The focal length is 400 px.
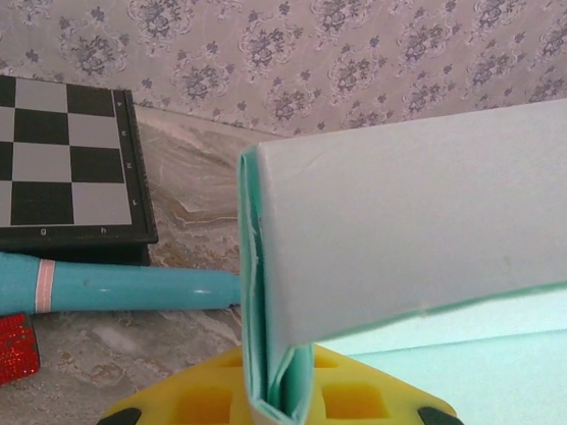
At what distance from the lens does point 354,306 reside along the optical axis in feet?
0.174

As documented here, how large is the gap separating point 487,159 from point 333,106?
483 millimetres

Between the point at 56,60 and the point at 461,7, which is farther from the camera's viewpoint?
the point at 461,7

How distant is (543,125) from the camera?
0.071 m

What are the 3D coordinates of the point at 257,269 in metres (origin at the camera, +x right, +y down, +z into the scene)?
(-0.004, 0.009, 0.066)

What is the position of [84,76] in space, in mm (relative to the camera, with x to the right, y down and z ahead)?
(-219, -149, 433)

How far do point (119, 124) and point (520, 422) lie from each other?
1.174ft

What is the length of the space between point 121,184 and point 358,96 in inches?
12.97

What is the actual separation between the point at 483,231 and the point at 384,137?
0.022 m

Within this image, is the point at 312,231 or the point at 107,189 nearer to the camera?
the point at 312,231

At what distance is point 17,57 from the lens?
1.318 feet

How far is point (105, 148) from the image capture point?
34.1 cm

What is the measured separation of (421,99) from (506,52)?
0.366 ft

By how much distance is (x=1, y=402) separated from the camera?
239mm

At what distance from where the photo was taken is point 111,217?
11.91 inches

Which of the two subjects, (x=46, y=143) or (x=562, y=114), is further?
(x=46, y=143)

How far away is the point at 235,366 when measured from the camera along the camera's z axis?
0.078 meters

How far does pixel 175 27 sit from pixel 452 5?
0.988 ft

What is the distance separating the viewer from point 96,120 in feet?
1.165

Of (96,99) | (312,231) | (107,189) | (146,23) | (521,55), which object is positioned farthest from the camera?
(521,55)

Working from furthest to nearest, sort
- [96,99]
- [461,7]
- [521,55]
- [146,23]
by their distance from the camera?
[521,55]
[461,7]
[146,23]
[96,99]

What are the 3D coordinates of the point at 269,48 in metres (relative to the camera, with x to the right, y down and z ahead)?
(-0.016, -0.183, 0.447)

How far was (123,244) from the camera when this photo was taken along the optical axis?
295 mm
